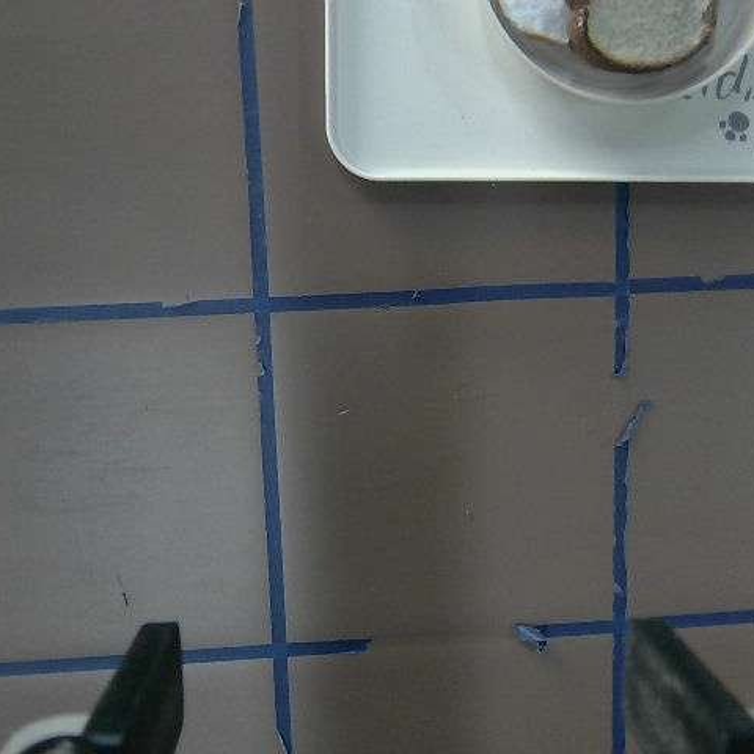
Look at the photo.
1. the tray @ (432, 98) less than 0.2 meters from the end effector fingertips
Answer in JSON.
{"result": false}
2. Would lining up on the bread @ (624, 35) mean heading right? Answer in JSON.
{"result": true}
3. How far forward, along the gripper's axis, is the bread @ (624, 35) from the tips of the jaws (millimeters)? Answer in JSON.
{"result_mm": 286}
